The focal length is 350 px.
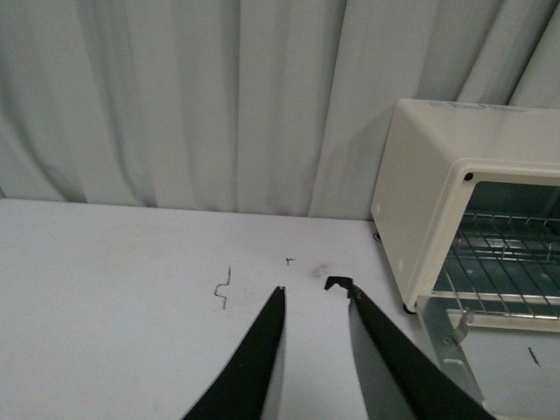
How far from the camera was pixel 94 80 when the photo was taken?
0.45m

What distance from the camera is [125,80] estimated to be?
1.496ft

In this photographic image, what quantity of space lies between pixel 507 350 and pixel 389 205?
0.685 ft

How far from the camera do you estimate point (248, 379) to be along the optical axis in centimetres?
6.5

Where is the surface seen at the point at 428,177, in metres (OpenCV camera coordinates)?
(0.152, -0.039, 0.357)

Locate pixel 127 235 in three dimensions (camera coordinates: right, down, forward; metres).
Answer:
(-0.229, 0.031, 0.522)

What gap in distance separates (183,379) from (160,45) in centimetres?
37.9

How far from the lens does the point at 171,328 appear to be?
38.8cm

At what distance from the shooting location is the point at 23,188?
1.850 feet

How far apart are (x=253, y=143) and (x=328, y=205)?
0.16 meters

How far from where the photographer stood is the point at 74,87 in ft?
1.48

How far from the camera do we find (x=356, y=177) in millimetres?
527

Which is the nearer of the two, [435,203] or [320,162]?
[435,203]

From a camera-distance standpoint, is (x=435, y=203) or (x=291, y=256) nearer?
(x=435, y=203)

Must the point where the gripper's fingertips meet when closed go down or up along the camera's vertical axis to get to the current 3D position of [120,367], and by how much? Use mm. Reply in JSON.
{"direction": "down", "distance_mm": 130}

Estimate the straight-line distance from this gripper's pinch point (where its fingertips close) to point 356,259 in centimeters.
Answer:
42.1

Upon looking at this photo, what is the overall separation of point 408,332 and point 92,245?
437 millimetres

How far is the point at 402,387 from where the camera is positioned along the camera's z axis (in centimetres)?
6.5

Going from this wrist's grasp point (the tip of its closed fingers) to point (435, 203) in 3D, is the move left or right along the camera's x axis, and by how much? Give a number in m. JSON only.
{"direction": "right", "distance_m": 0.143}

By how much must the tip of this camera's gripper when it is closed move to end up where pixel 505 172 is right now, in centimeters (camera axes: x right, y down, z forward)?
(18.6, -5.8, 19.7)

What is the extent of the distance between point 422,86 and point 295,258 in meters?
0.29

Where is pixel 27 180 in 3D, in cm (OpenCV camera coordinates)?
(-40.3, -5.5, 55.3)

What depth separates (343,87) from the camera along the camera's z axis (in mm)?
443

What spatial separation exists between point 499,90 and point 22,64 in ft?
2.06

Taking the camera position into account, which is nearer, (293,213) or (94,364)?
(94,364)
